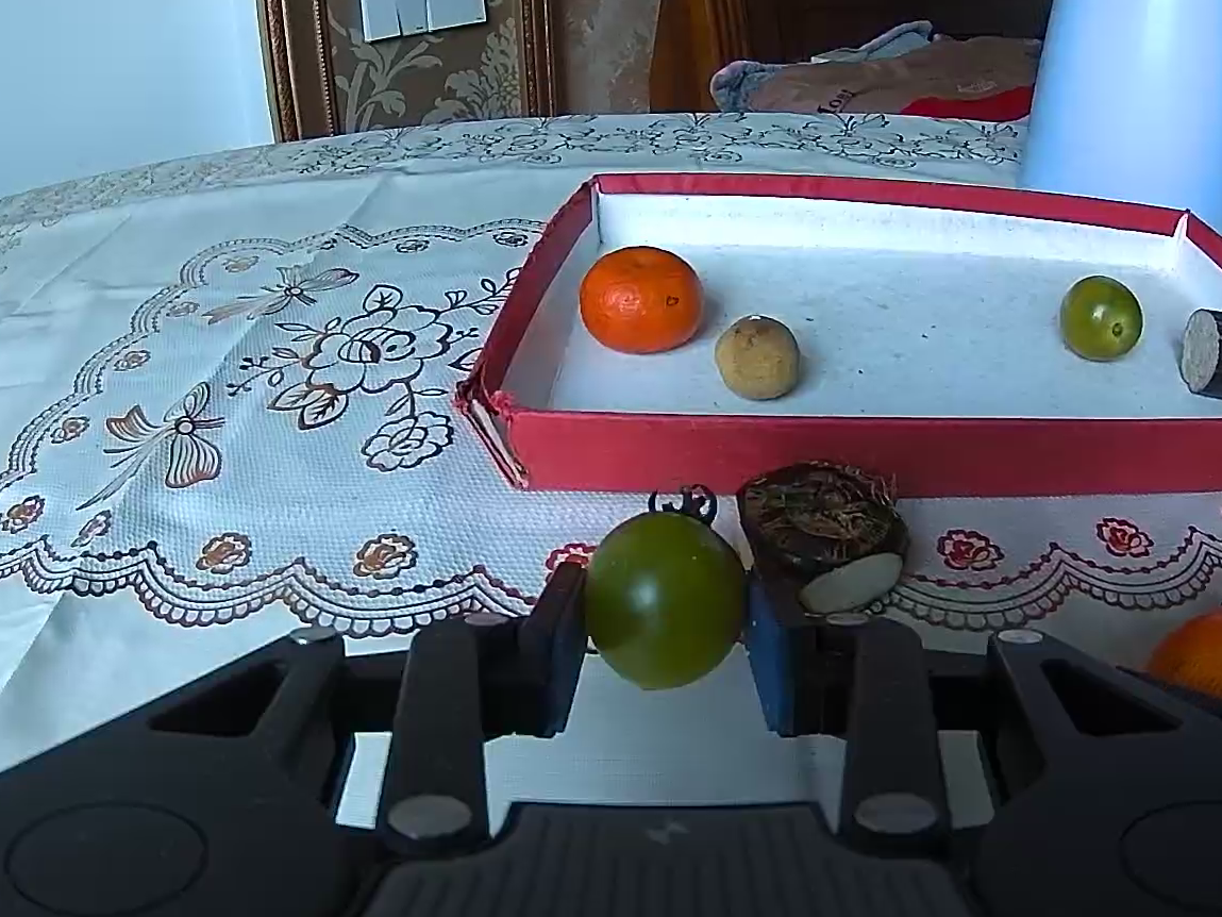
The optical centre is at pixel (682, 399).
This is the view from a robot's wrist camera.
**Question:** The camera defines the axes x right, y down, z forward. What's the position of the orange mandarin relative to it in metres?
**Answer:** (-0.008, -0.032, 0.278)

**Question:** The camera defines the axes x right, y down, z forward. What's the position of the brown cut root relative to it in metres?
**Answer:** (0.038, 0.031, 0.186)

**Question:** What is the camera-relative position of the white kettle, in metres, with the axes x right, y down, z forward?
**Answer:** (0.278, -0.191, 0.344)

